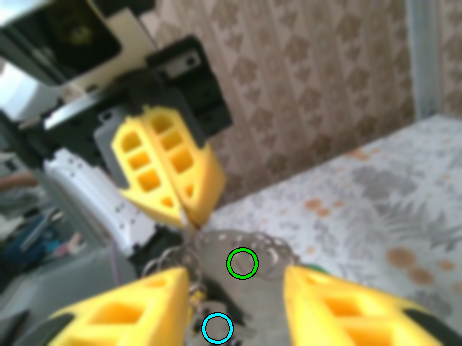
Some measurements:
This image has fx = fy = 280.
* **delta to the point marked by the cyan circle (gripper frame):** left 1 cm; down 6 cm; forward 3 cm
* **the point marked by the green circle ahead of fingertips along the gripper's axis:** 4 cm
